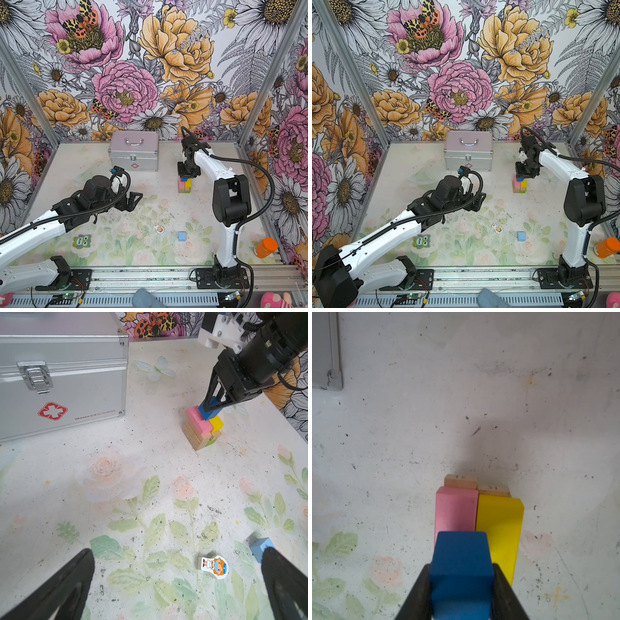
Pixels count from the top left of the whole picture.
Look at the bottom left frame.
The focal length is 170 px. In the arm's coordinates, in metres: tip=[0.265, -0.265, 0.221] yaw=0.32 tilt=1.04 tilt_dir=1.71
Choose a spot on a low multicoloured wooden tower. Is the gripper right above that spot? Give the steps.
Low multicoloured wooden tower: at (201, 429)
Where the gripper would land: (138, 568)
Gap right in the picture ≈ 0.096 m
Gap up in the picture ≈ 0.229 m
Picture right, in the arm's axes = (cos(yaw), sin(yaw)) = (cos(0.32), sin(0.32)) = (0.949, 0.315)
Picture up, in the arm's axes = (-sin(yaw), cos(yaw)) = (-0.315, 0.949)
Move = gap right × picture right + gap up × picture up = 0.096 × (0.949, 0.315) + 0.229 × (-0.315, 0.949) = (0.019, 0.248) m
Target = tip + move = (0.265, -0.265) + (0.019, 0.248) = (0.284, -0.017) m
Distance to move = √(0.019² + 0.248²) = 0.249 m
Lined up (within 0.02 m)? 0.249 ≥ 0.02, so no
